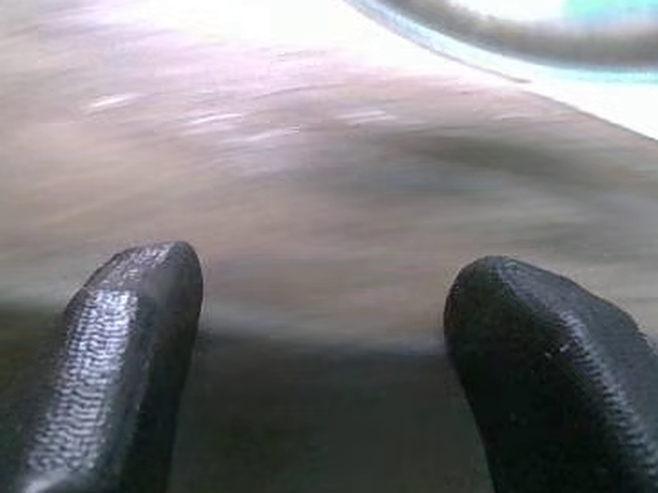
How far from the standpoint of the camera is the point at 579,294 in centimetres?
8.7

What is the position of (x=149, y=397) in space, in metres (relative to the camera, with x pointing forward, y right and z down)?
(0.068, -0.017, 0.014)

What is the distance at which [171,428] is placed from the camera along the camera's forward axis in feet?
0.302

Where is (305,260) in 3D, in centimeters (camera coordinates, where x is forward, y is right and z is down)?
(11.7, -0.4, 0.2)

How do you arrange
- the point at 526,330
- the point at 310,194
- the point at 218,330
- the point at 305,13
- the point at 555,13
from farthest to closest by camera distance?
1. the point at 305,13
2. the point at 555,13
3. the point at 310,194
4. the point at 218,330
5. the point at 526,330

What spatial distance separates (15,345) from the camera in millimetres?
106

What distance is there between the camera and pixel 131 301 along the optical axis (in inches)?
3.29

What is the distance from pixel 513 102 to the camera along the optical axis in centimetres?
16.7

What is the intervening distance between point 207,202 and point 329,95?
0.052 metres

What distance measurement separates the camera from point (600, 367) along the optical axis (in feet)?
0.226

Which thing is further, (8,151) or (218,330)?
(8,151)

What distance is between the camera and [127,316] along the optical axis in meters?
0.078

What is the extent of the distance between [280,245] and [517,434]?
0.169ft

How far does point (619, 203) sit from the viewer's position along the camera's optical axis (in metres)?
0.144

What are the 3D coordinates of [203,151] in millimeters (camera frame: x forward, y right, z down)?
(145, -25, -19)

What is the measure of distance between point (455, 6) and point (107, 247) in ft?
0.307

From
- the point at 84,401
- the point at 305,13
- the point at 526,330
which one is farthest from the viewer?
the point at 305,13

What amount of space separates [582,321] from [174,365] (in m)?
0.047

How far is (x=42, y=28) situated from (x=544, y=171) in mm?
136

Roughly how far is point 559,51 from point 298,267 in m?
0.082

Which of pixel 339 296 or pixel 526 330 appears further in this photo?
pixel 339 296

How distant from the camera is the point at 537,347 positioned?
0.077m

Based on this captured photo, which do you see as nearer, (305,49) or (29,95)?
(29,95)
